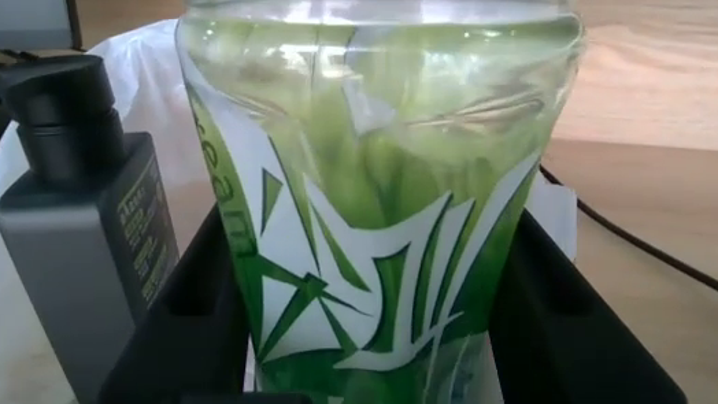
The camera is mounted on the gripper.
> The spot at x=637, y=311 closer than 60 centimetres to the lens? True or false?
True
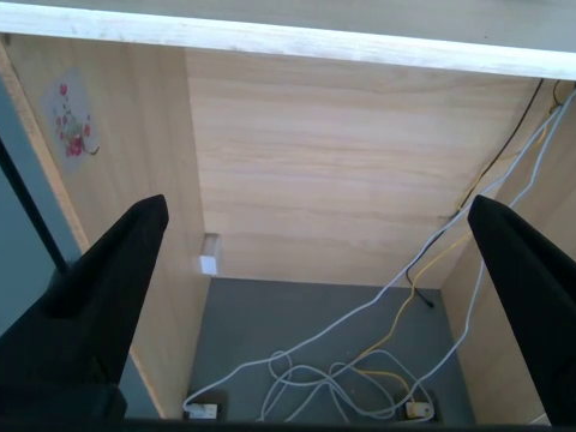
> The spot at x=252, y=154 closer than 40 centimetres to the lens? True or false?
False
